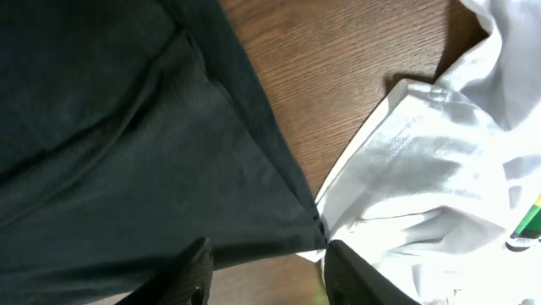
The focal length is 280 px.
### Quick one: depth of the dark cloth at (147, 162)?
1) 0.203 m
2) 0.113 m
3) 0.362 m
1) 0.203 m

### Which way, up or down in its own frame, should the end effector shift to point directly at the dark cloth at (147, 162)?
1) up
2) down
2) down

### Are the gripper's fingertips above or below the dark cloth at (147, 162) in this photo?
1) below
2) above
1) below

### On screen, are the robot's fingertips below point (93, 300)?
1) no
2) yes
1) no

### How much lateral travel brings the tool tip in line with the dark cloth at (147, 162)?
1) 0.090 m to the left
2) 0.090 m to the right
1) 0.090 m to the left

